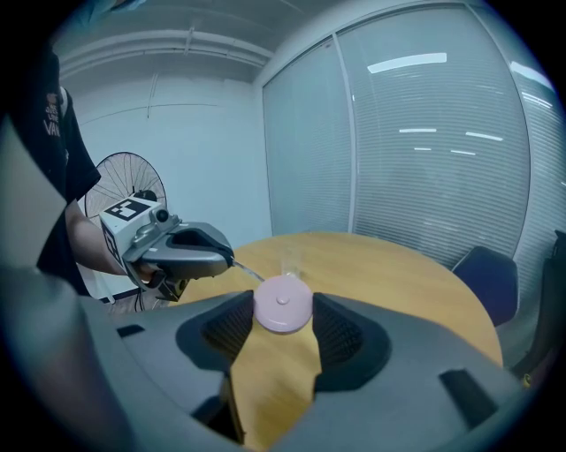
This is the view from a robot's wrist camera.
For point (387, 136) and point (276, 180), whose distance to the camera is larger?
point (276, 180)
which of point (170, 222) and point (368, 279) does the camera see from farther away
point (368, 279)
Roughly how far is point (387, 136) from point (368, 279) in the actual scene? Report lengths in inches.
about 31.8 inches
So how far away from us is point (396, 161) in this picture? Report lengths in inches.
about 23.2 inches
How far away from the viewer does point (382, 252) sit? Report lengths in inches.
about 19.9 inches
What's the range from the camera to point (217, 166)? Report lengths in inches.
about 50.9 inches
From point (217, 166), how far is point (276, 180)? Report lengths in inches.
about 26.9 inches
